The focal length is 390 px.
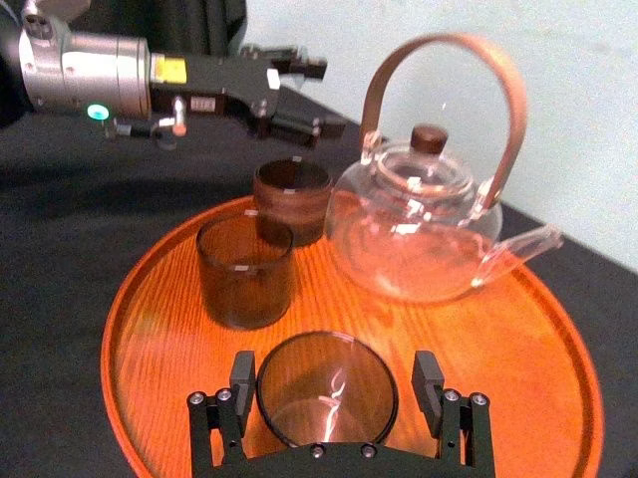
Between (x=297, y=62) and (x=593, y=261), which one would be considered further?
(x=593, y=261)

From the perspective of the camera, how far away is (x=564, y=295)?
0.345m

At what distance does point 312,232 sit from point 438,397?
218mm

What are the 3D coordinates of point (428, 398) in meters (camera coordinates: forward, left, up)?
(0.159, -0.043, -0.062)

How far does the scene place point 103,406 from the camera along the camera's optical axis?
227 mm

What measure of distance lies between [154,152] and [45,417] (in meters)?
0.364

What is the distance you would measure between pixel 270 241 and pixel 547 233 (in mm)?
194

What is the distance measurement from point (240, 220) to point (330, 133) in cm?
10.1

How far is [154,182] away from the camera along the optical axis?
44.5 centimetres

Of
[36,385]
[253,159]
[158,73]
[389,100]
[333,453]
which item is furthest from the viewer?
[389,100]

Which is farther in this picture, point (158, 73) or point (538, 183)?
point (538, 183)

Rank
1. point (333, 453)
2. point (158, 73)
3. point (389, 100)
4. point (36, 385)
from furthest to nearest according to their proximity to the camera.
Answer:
point (389, 100)
point (158, 73)
point (36, 385)
point (333, 453)

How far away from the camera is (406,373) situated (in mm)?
259

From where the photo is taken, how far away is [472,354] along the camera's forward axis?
10.90 inches

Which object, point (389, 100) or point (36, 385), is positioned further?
point (389, 100)

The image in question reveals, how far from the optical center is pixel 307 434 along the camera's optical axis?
22.0cm

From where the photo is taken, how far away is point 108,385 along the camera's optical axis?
0.216m

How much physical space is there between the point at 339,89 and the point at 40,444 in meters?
0.644

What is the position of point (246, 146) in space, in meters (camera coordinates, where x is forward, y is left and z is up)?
(0.546, 0.104, 0.137)

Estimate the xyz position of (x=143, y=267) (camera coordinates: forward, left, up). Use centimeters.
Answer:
(30.3, 13.8, -1.7)

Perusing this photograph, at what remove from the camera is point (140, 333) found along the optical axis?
0.266m

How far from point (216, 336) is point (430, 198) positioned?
17.9cm

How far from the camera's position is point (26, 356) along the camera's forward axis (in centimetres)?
24.9
